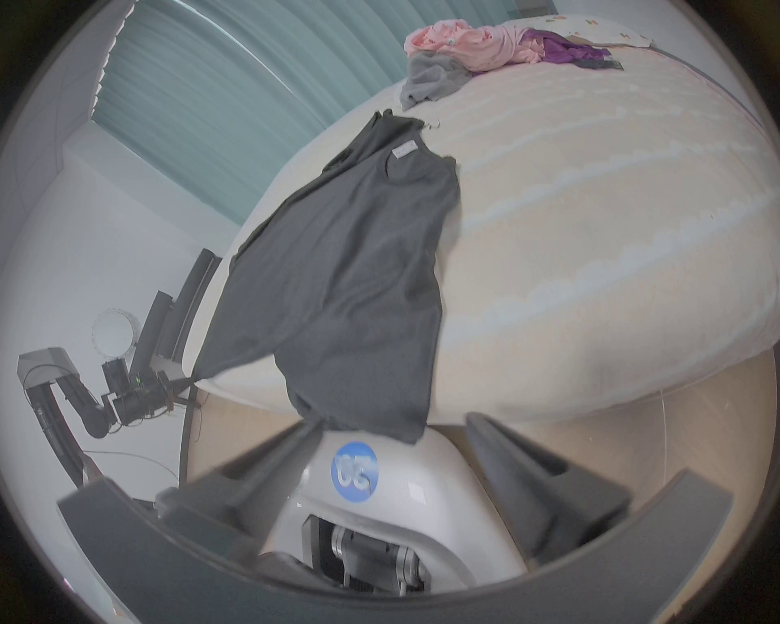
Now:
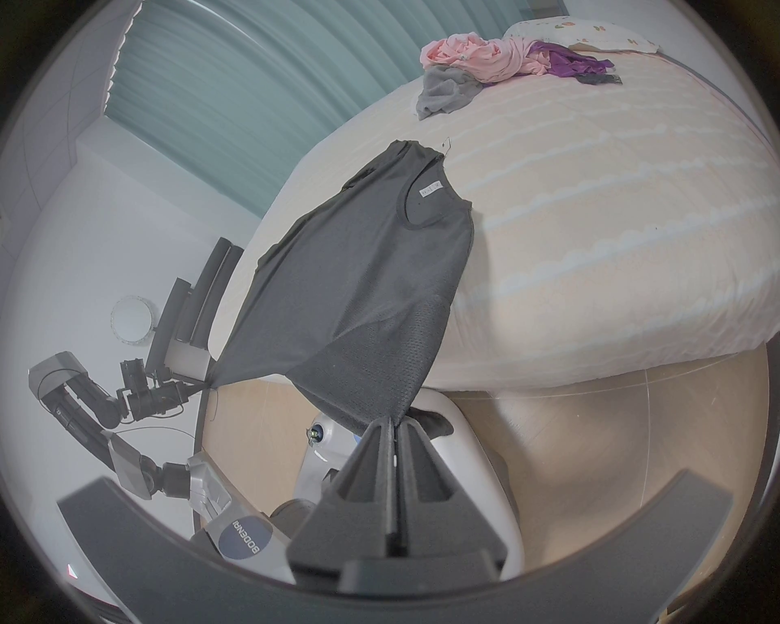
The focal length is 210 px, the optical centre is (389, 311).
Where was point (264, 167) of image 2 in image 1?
[248, 176]
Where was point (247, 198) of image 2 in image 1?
[231, 208]
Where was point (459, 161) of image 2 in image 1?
[451, 141]
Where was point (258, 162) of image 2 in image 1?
[241, 170]
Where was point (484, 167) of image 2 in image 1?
[484, 144]
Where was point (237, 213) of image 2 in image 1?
[220, 223]
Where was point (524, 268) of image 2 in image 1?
[565, 270]
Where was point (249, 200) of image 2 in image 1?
[233, 209]
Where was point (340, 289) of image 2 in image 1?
[297, 307]
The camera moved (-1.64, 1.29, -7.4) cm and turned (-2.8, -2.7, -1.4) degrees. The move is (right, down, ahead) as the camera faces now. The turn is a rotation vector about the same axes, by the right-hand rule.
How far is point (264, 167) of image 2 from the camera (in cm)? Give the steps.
Match in image 1: (248, 176)
Lens distortion: too large to triangulate
Depth ~ 166.1 cm
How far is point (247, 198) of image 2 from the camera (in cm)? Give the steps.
Match in image 1: (231, 208)
Lens distortion: too large to triangulate
Depth ~ 201.2 cm
